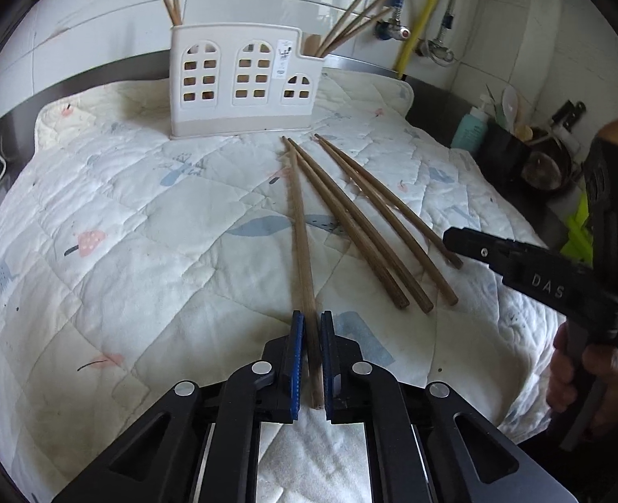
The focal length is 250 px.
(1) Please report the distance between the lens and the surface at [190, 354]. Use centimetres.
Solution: 10.3
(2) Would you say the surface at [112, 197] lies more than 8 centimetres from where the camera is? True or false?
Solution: true
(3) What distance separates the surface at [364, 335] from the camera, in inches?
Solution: 5.0
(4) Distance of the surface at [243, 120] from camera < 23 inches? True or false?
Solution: true
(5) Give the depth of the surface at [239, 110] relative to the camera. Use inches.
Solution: 10.2
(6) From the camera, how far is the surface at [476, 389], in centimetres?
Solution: 10.7
